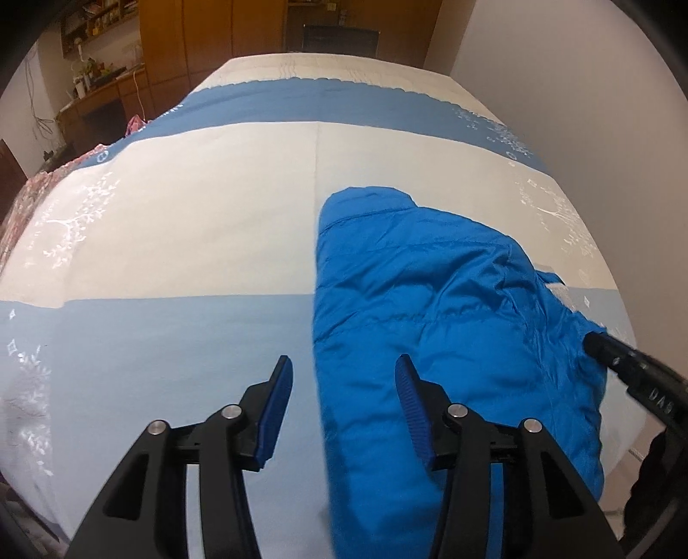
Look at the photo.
The spot at pixel [226, 432] appears at a camera distance of six centimetres.
The spot at pixel [154, 323] appears at a camera distance of twenty-one centimetres.
The spot at pixel [238, 408] appears at a camera distance of seven centimetres.
The spot at pixel [338, 373] appears at a camera distance of eighteen centimetres.
The spot at pixel [325, 351] appears at a camera distance of nineteen centimetres.
